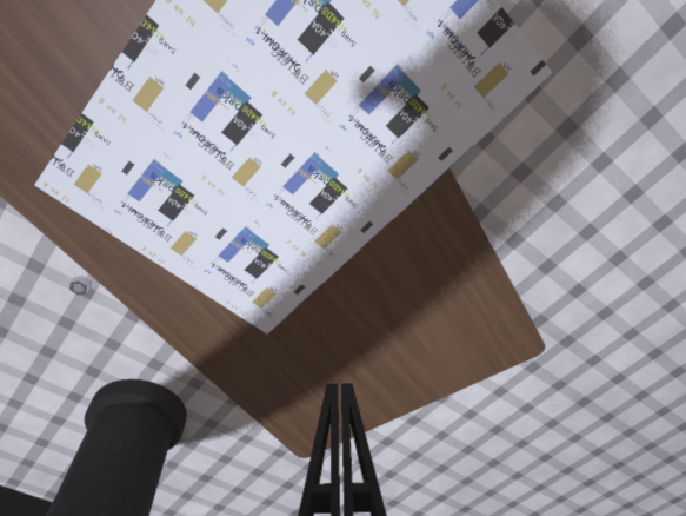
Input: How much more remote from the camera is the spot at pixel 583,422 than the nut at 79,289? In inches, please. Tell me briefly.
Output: By about 4.9 inches.
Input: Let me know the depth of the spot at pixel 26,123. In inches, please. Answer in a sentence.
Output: I'd estimate 12.3 inches.
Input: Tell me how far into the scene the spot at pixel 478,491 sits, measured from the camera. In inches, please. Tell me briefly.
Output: Estimated at 22.2 inches.
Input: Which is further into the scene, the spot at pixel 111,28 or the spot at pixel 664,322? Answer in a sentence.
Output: The spot at pixel 664,322, it's more distant.
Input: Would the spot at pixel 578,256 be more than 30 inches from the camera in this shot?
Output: No.
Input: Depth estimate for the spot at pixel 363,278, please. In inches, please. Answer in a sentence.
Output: Its depth is about 15.4 inches.
